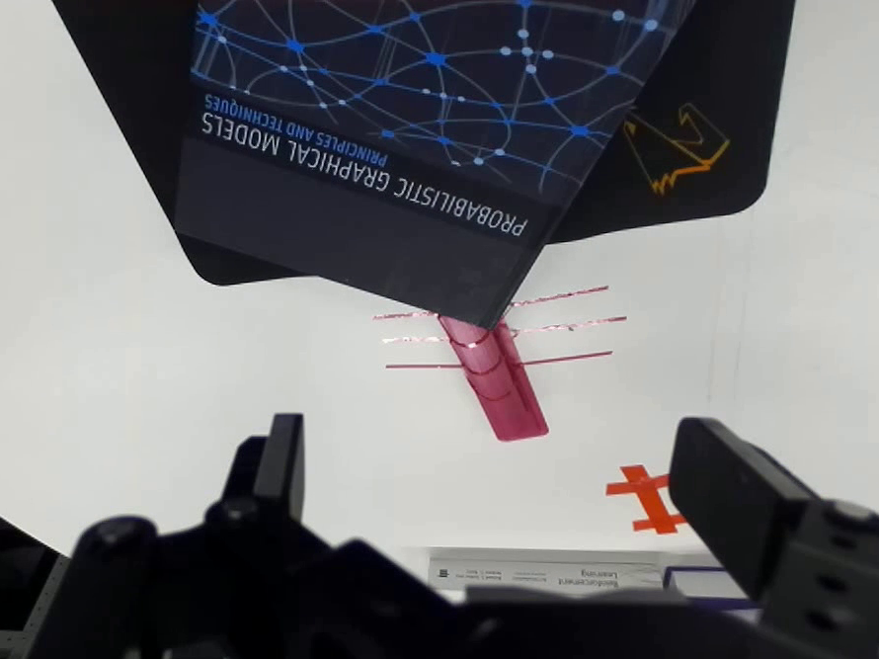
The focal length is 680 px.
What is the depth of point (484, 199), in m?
0.363
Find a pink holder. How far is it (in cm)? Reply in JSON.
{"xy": [506, 395], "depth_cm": 51.4}
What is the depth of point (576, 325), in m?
0.487
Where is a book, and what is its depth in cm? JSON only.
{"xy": [362, 178], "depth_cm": 36.4}
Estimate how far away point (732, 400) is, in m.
0.518
